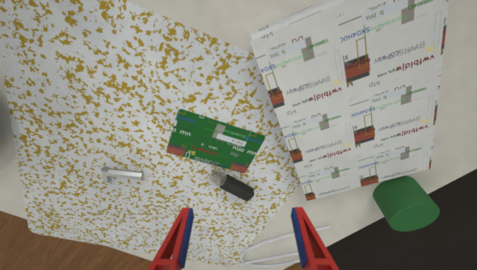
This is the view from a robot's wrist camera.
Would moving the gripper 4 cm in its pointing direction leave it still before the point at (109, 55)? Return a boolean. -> True
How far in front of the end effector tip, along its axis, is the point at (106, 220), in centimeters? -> 10.8
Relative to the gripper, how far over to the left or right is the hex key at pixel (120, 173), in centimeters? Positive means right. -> -12.5
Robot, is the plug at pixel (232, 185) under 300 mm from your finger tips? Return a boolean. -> True
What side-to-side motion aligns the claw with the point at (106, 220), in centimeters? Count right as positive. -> -17.1
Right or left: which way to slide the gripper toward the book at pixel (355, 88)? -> right
